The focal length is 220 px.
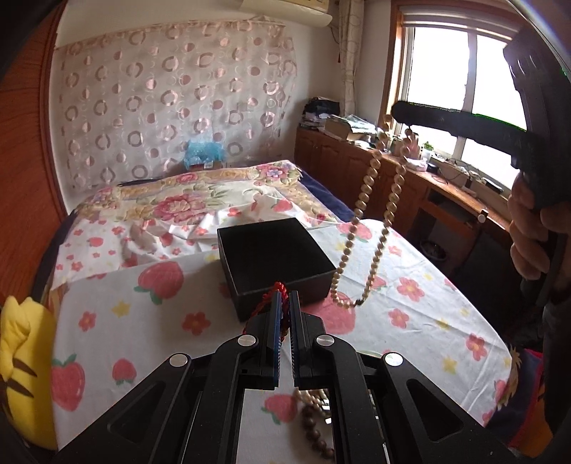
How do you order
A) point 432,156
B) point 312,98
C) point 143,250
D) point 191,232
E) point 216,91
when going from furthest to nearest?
point 312,98 > point 216,91 > point 432,156 > point 191,232 > point 143,250

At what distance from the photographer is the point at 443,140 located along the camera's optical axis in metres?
1.31

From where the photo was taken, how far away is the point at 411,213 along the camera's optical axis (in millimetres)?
1251

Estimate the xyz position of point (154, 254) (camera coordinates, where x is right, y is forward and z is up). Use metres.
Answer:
(-0.439, 0.643, -0.039)

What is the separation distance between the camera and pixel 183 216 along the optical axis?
92.3 cm

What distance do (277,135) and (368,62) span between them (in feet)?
4.04

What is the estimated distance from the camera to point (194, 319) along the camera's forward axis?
25.0 cm

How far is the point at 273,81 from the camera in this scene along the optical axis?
65.36 inches

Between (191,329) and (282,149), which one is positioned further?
(282,149)

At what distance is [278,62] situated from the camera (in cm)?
155.6

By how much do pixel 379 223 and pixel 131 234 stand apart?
36.34 inches

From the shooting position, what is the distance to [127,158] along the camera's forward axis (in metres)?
1.47

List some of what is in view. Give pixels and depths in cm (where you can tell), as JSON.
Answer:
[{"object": "open black box", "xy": [274, 264], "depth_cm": 34.7}, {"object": "red cord bracelet", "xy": [276, 287]}, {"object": "wooden cabinet run", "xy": [357, 167], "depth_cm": 157.6}, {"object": "yellow plush toy", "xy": [21, 367]}, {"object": "strawberry-print cloth", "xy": [150, 321], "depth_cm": 23.3}, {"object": "flowered bedspread", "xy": [185, 200], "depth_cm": 105.4}]

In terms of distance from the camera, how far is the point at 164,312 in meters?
0.25

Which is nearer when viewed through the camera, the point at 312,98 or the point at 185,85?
the point at 185,85

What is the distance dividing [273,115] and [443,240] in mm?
1886

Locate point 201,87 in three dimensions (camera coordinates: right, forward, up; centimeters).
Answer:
(-72.7, 145.2, 134.7)

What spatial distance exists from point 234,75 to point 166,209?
143.1 centimetres
